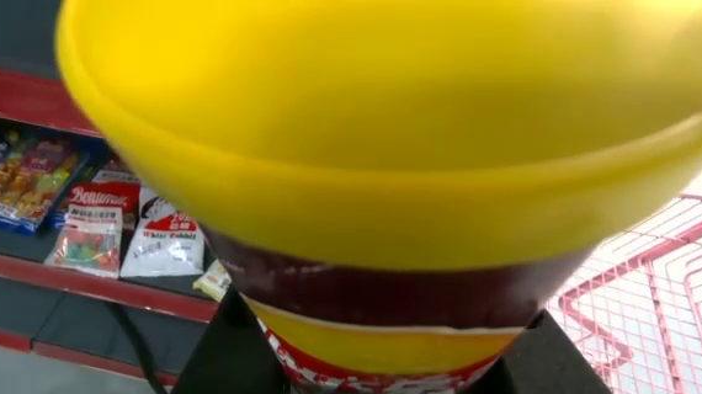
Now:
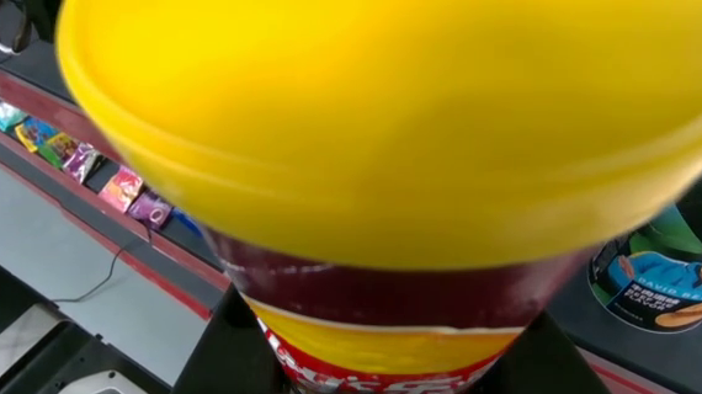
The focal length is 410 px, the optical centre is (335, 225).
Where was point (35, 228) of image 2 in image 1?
out of view
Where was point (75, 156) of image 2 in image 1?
out of view
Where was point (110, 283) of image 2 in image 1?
out of view
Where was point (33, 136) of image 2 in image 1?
out of view
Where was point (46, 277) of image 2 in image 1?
out of view
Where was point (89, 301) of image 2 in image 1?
out of view
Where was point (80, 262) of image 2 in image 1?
out of view
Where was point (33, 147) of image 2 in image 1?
out of view
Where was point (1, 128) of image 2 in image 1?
out of view
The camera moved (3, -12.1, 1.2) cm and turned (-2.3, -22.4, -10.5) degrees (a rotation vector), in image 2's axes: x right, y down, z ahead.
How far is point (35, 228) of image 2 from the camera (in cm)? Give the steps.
In image 1: out of view, so can't triangulate
Depth by eye ≈ 146.7 cm
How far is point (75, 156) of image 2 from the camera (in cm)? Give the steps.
In image 1: out of view, so can't triangulate
Depth by eye ≈ 101.3 cm
